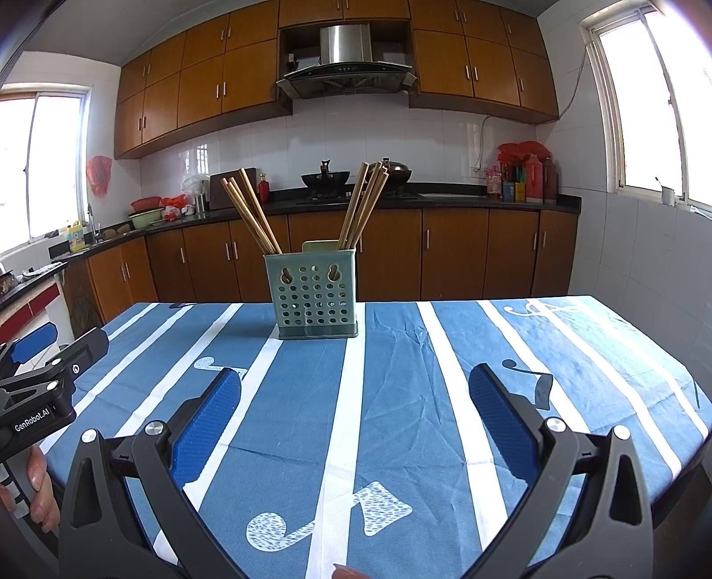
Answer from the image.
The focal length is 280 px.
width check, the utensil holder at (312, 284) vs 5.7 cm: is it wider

Yes.

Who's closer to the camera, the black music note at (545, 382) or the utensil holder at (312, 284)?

The black music note is nearer.

